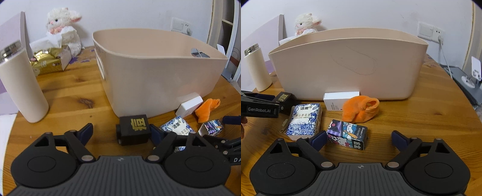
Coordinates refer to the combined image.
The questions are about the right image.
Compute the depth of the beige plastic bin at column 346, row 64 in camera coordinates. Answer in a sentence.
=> It's 14.2 cm away.
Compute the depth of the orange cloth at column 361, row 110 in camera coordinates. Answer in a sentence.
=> It's 15.1 cm away.
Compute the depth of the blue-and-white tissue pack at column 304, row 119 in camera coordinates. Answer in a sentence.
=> It's 14.8 cm away.
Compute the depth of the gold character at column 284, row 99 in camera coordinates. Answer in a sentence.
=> It's 16.2 cm away.
